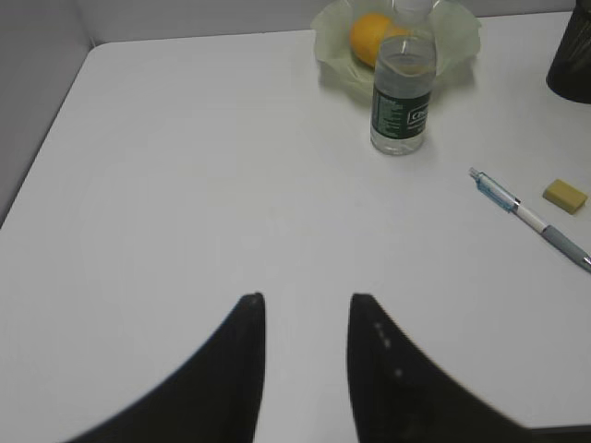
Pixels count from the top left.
[request] Estimate the camera's range to the spot at x=343, y=407. [m] Digits only.
[reply] 0.331
[request] How far into the scene is the spot at x=78, y=329, counting from the camera (m)? Digits only.
[reply] 0.383
[request] Find the bottle. Give the pixel, then the depth in m.
[reply] x=404, y=91, 0.438 meters
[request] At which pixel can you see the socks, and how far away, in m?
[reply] Socks not found.
